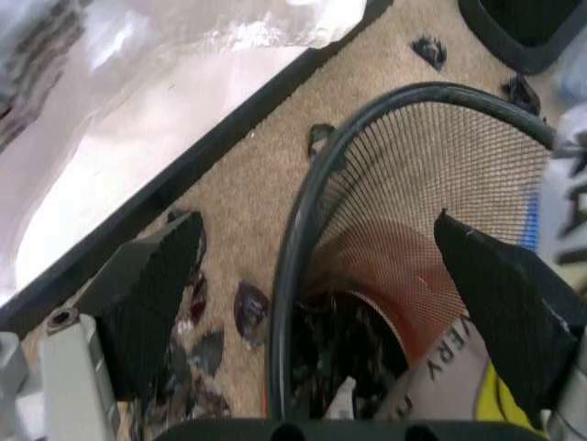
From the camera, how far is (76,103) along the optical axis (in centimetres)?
17.7

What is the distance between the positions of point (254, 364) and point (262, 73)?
0.277 meters

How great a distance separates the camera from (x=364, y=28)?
0.565 m

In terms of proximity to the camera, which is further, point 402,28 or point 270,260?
point 402,28

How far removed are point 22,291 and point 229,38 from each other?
26.3 centimetres

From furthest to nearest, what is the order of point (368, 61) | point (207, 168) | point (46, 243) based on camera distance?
point (368, 61), point (207, 168), point (46, 243)

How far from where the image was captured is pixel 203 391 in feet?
1.089

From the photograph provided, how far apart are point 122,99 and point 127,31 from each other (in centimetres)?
4.0

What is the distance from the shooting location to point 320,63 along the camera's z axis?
0.505 meters

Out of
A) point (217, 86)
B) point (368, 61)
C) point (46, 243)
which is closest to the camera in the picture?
point (46, 243)

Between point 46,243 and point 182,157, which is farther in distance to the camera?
point 182,157

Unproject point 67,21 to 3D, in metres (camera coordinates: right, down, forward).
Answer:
(-0.118, -0.080, 0.156)

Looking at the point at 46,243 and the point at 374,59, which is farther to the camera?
the point at 374,59

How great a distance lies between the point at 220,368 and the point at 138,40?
0.263 metres

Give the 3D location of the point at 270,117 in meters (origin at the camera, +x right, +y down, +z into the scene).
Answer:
(-0.033, -0.123, 0.462)

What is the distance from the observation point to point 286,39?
0.242 m

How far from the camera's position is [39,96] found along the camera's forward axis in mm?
152

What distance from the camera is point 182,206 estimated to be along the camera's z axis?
15.48 inches

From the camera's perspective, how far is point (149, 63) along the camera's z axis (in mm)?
215

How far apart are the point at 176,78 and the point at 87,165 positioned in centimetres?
9.8

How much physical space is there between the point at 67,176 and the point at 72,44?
4.67 inches

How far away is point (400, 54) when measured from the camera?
0.572m

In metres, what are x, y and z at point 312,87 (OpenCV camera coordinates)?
(0.035, -0.169, 0.498)
